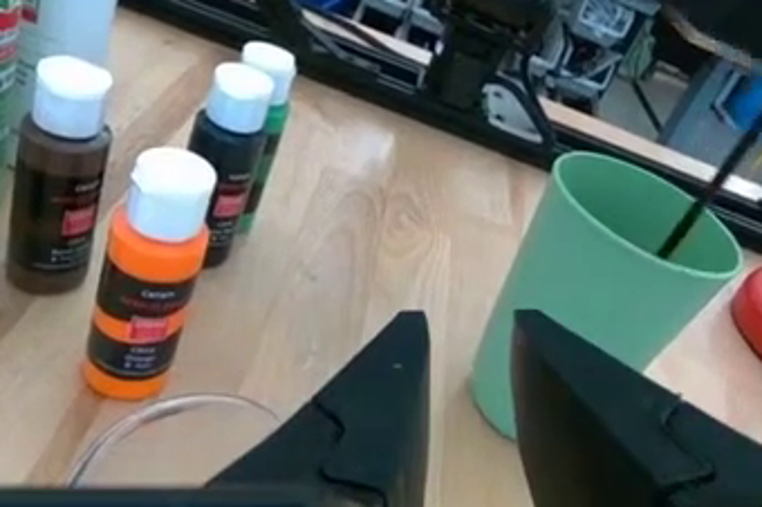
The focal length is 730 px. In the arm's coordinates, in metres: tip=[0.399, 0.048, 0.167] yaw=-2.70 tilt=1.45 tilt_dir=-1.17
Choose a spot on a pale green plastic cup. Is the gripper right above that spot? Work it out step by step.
Pale green plastic cup: at (595, 312)
Where the gripper would land: below the image
Error right in the image ≈ 0.098 m
Error up in the image ≈ 0.147 m
Image right, in the arm's axes = (cos(yaw), sin(yaw)) = (cos(-2.70), sin(-2.70)) = (-0.904, -0.427)
Image up, in the arm's axes = (-sin(yaw), cos(yaw)) = (0.427, -0.904)
Move = error right × image right + error up × image up = 0.098 × (-0.904, -0.427) + 0.147 × (0.427, -0.904) = (-0.026, -0.175) m
Goal = tip + move = (0.399, 0.048) + (-0.026, -0.175) = (0.373, -0.127) m
Distance to move = √((-0.026)² + (-0.175)²) = 0.177 m
Lined up (within 0.02 m)? 0.177 ≥ 0.02, so no
